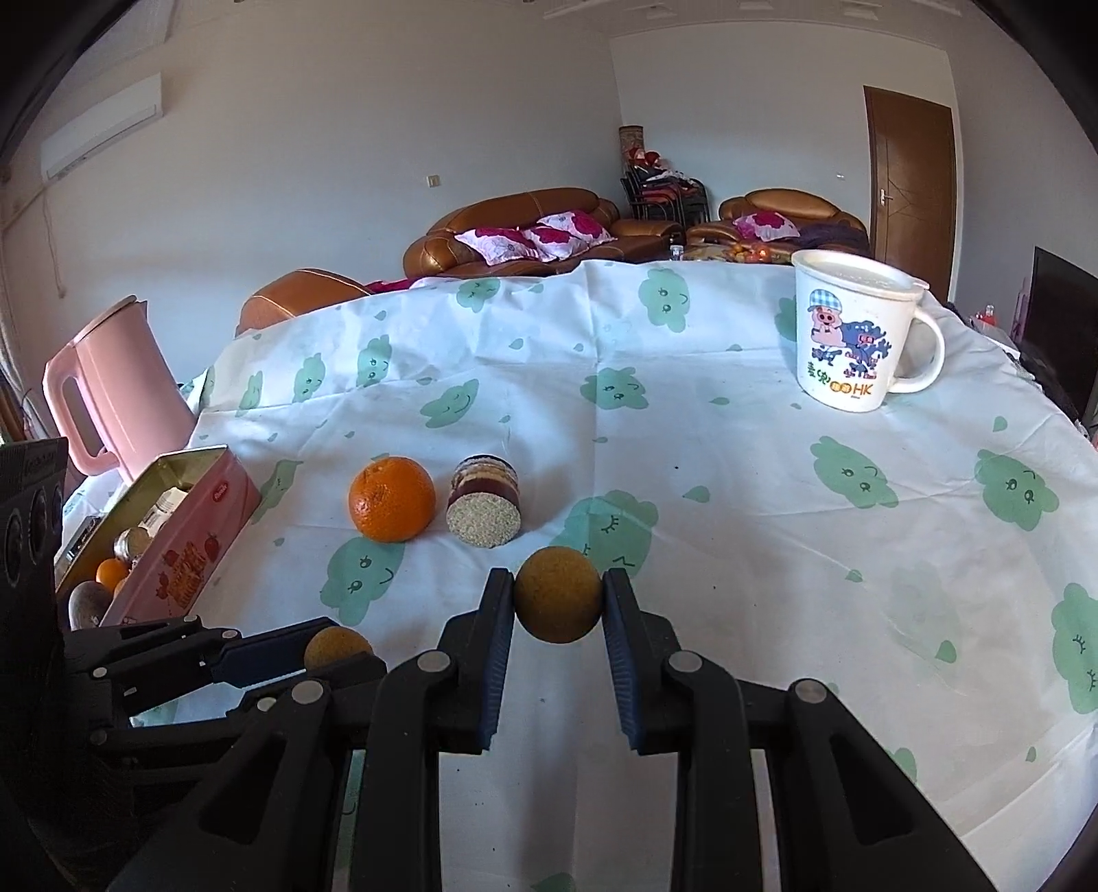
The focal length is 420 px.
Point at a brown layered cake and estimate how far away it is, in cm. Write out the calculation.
Position in the image: (482, 509)
Edge pixels: (483, 455), (483, 547)
Size in the image = 547 − 455 = 92 px
Physical size ≈ 4.3 cm
Distance from the camera = focal length × physical size ÷ size in the image = 420 × 4.3 ÷ 92 = 19.6 cm
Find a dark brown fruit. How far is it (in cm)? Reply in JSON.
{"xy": [558, 587], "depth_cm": 10.9}
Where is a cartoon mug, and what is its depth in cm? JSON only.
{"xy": [859, 308], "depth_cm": 19.1}
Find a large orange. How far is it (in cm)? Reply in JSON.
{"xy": [390, 497], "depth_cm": 19.0}
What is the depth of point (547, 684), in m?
0.137
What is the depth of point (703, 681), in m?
0.071
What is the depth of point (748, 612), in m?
0.146
